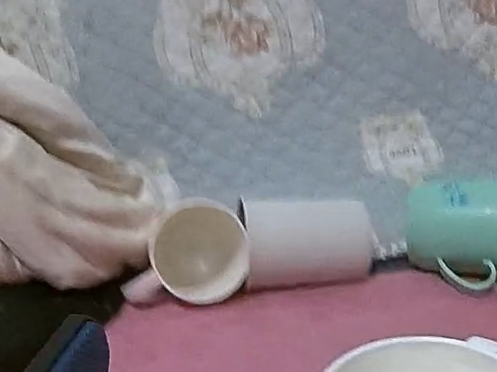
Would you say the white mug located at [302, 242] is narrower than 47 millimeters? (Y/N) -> N.
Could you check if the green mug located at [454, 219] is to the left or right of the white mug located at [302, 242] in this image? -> right
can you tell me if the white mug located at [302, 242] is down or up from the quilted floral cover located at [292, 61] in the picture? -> down
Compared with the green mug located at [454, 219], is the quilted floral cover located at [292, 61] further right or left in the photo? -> left
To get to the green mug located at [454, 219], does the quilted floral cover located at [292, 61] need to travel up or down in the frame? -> down
